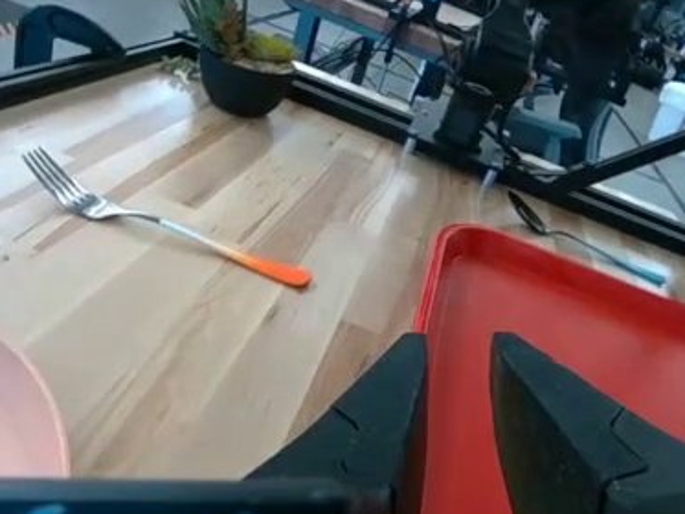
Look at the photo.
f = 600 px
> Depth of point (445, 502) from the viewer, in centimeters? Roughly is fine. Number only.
30
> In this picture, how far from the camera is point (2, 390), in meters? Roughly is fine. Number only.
0.28
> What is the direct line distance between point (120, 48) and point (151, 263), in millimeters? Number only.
353
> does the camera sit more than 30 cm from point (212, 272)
Yes
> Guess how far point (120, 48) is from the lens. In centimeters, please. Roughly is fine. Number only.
65
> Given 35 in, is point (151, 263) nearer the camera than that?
Yes
